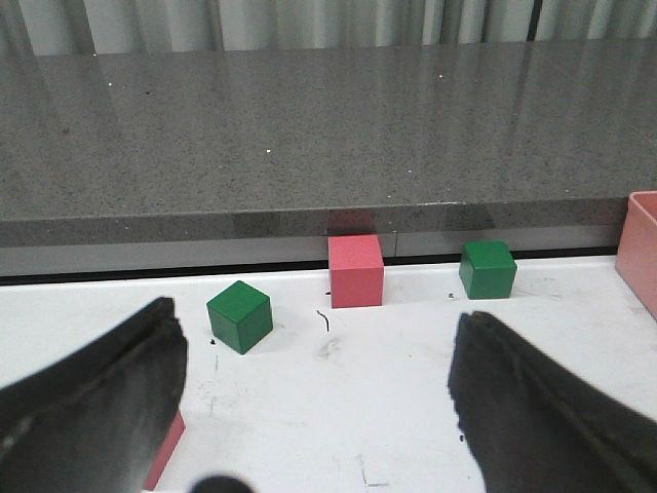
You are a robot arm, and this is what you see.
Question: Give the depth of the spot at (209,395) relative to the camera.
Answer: 49 cm.

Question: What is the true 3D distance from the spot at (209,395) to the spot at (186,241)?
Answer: 20 cm.

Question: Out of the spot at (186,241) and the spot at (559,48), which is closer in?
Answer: The spot at (186,241).

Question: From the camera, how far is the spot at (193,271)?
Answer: 64 cm.

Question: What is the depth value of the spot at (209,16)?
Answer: 110 cm.

